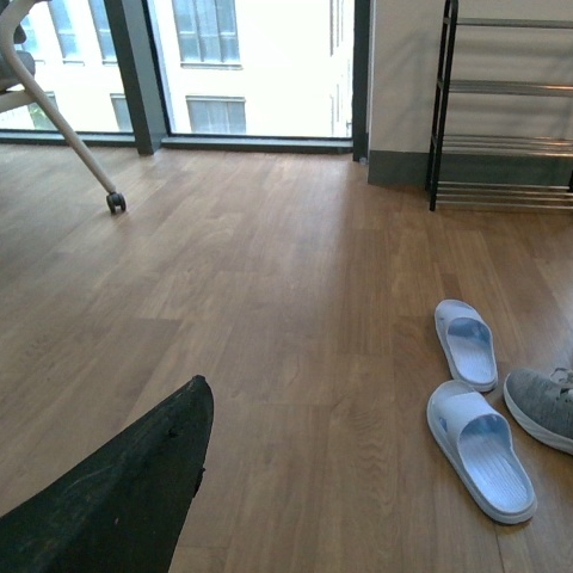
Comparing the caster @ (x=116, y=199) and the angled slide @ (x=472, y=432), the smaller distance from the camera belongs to the angled slide.
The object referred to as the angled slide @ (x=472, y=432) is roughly 8.5 inches long.
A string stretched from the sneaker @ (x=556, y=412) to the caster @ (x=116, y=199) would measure 51.2 inches.
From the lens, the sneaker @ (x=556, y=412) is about 27.3 inches away.
